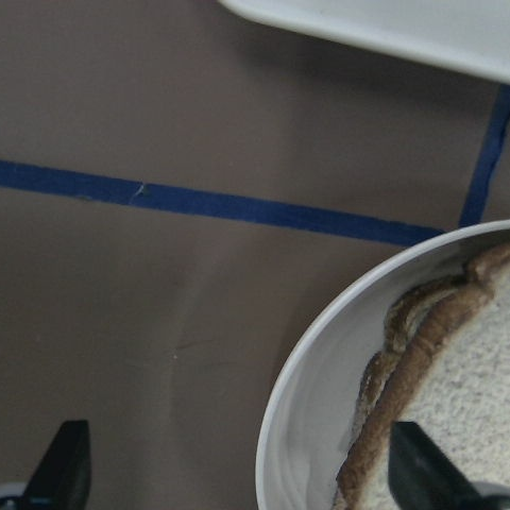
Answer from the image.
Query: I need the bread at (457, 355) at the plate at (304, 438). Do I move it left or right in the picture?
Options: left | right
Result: left
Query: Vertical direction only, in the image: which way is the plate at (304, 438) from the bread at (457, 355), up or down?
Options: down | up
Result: down
